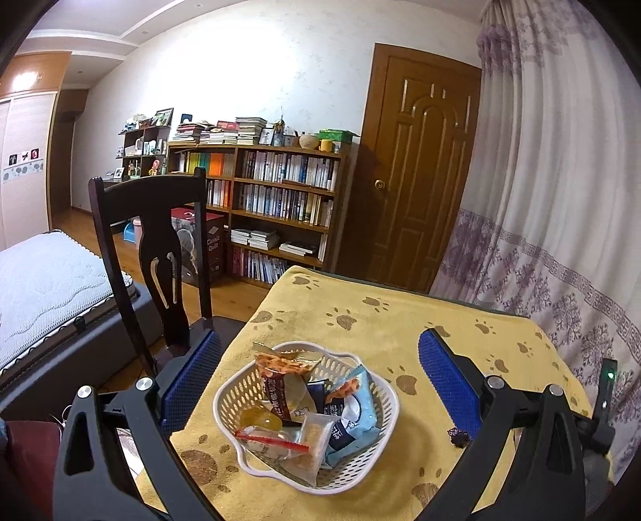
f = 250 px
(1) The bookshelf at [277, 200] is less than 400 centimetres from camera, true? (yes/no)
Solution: yes
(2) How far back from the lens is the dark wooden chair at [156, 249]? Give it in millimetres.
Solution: 596 millimetres
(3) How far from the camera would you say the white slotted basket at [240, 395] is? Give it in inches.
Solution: 9.3 inches
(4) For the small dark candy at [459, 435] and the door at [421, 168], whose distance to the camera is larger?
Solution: the door
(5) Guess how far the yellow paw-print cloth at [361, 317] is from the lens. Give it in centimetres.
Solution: 48.8 centimetres
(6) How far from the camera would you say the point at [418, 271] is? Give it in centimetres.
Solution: 183.0 centimetres
